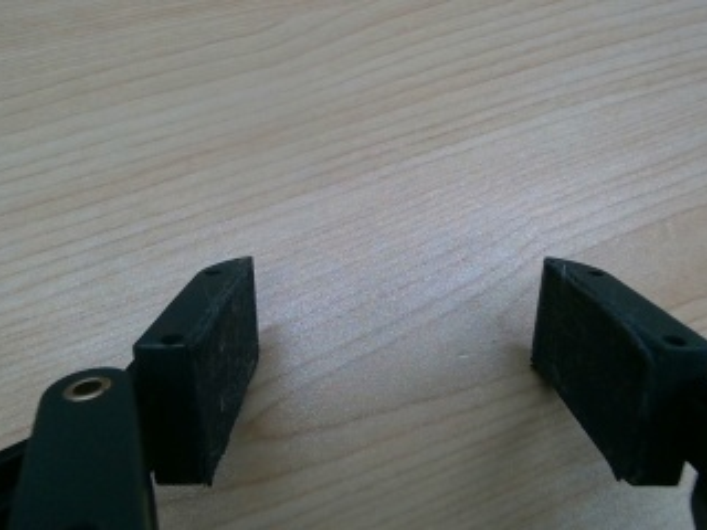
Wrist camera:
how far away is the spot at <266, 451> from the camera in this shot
roughly 99 mm

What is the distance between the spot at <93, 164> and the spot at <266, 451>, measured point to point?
roughly 96 mm

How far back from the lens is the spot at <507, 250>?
roughly 124 mm

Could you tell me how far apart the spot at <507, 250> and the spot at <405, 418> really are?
roughly 51 mm

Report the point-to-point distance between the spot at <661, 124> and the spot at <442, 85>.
roughly 67 mm

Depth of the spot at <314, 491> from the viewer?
roughly 96 mm

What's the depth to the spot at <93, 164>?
roughly 137 mm

